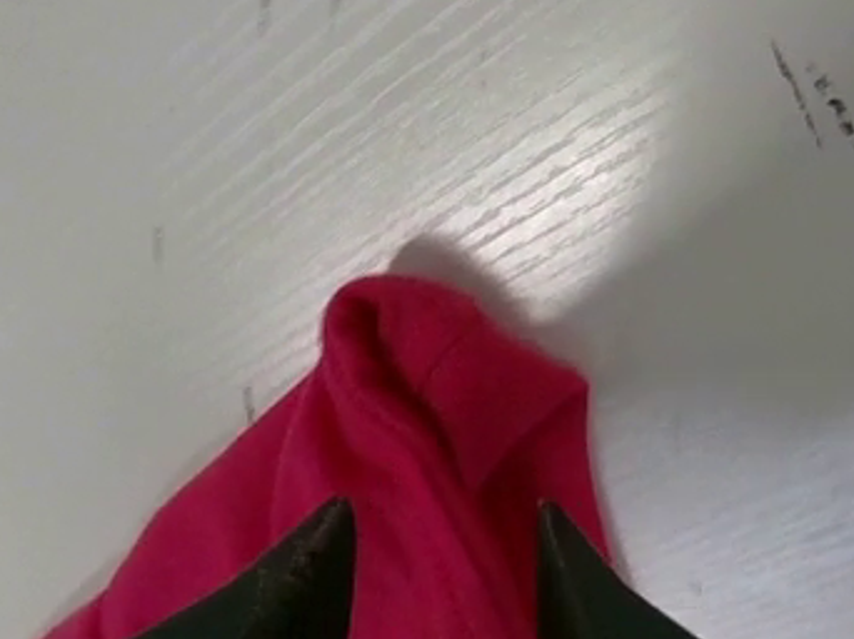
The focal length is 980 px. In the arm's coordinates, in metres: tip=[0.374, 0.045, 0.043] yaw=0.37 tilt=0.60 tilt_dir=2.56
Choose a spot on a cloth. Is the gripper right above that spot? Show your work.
Cloth: pixel (445, 383)
Where the gripper would land: (495, 464)
Gap right in the picture ≈ -0.009 m
Gap up in the picture ≈ 0.014 m
Picture right, in the arm's axes = (cos(yaw), sin(yaw)) = (cos(0.37), sin(0.37)) = (0.932, 0.362)
Picture up, in the arm's axes = (-sin(yaw), cos(yaw)) = (-0.362, 0.932)
Move = gap right × picture right + gap up × picture up = -0.009 × (0.932, 0.362) + 0.014 × (-0.362, 0.932) = (-0.013, 0.010) m
New position = tip + move = (0.374, 0.045) + (-0.013, 0.010) = (0.361, 0.055) m
Distance to move = √((-0.013)² + 0.010²) = 0.016 m
Lined up (within 0.02 m)? 0.016 < 0.02, so yes
